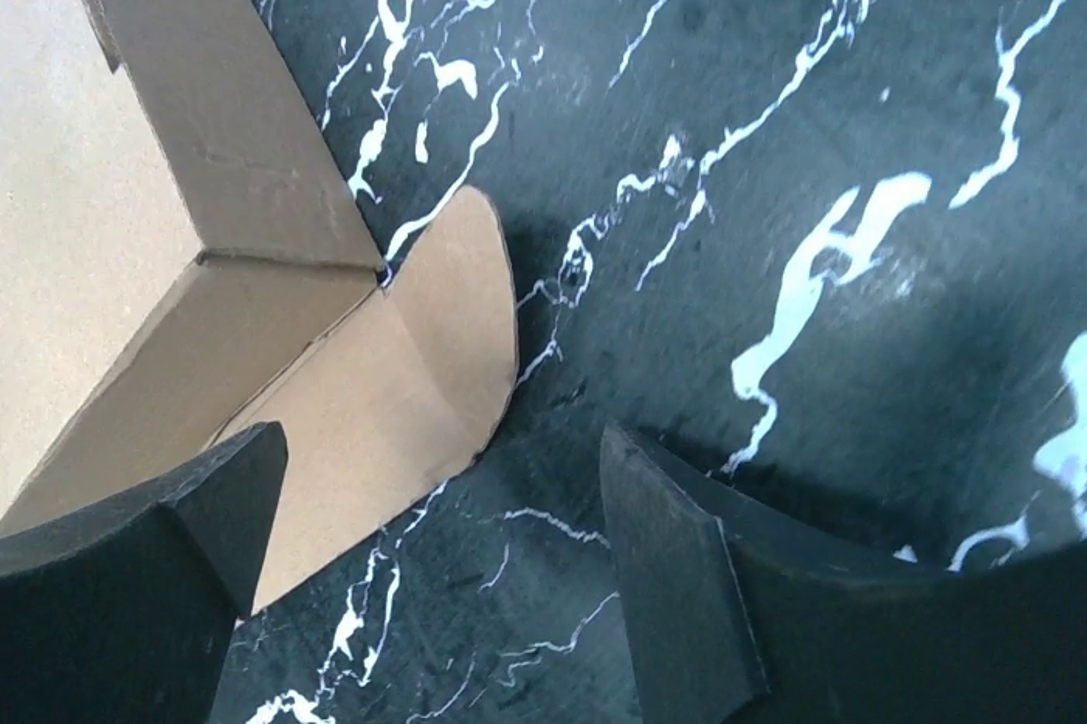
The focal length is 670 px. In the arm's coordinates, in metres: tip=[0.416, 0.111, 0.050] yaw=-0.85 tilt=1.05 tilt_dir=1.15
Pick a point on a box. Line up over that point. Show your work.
Box: at (112, 298)
Where the gripper would land: (513, 429)
Gap right in the picture ~ -0.082 m
Gap up in the picture ~ 0.034 m
Picture right, in the arm's axes = (cos(yaw), sin(yaw)) = (cos(-0.85), sin(-0.85)) = (0.660, -0.751)
Picture up, in the arm's axes = (-sin(yaw), cos(yaw)) = (0.751, 0.660)
Move = gap right * picture right + gap up * picture up = -0.082 * (0.660, -0.751) + 0.034 * (0.751, 0.660) = (-0.029, 0.084) m
Target = tip + move = (0.416, 0.111) + (-0.029, 0.084) = (0.387, 0.195) m
Length of the move = sqrt((-0.029)**2 + 0.084**2) = 0.089 m
Lined up before moving (within 0.02 m)? 0.089 >= 0.02, so no
